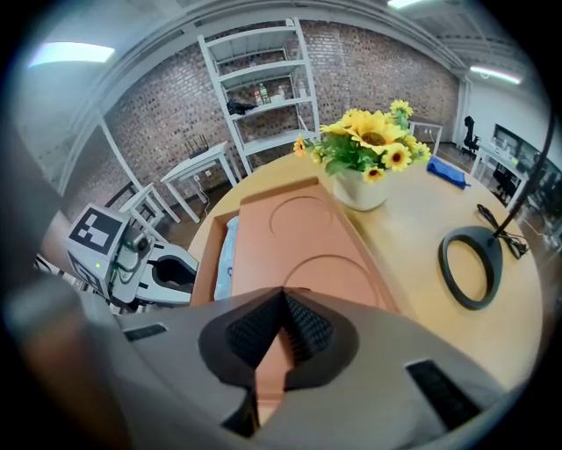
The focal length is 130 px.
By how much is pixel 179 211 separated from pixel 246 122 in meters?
1.909

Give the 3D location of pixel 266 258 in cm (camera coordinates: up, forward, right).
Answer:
(-3.7, 12.9, -1.5)

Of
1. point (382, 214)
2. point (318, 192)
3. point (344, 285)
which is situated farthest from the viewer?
point (382, 214)

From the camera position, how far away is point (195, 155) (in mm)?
1376

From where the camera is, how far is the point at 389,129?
5.21 inches

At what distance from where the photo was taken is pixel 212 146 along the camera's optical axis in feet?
5.592

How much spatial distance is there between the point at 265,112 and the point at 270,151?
0.570 m

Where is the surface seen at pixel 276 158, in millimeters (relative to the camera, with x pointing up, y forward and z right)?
(1017, 1998, -90)

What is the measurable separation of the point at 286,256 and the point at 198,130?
7.477 feet

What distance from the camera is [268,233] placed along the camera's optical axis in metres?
0.152

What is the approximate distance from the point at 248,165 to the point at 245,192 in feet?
4.048

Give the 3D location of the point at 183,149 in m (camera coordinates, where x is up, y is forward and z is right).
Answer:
(1.115, 1.613, -1.521)

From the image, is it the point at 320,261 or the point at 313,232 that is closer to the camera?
the point at 320,261

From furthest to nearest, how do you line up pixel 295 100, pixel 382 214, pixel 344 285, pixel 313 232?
1. pixel 295 100
2. pixel 382 214
3. pixel 313 232
4. pixel 344 285

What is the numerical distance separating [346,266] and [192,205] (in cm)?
253.2

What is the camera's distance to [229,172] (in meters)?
1.306

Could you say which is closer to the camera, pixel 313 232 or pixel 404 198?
pixel 313 232

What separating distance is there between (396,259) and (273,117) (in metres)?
2.105

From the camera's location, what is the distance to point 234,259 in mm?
140

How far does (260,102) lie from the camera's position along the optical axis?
106.2cm

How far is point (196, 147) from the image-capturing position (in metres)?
1.644

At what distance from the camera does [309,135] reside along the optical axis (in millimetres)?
1357
